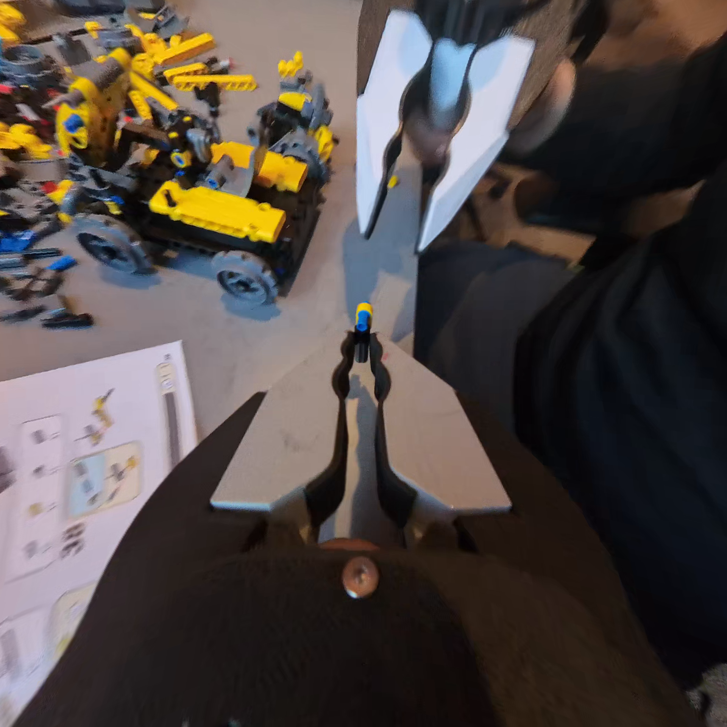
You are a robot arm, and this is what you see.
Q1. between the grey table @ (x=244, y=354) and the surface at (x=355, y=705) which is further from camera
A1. the grey table @ (x=244, y=354)

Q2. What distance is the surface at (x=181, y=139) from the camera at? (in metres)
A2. about 0.166 metres

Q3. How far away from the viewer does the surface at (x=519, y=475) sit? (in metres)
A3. about 0.070 metres

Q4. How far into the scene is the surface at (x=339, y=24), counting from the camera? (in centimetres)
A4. about 38.1 centimetres

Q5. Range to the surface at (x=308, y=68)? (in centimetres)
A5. about 33.0 centimetres

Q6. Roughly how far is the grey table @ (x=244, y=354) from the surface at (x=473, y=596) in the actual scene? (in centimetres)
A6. about 17.2 centimetres

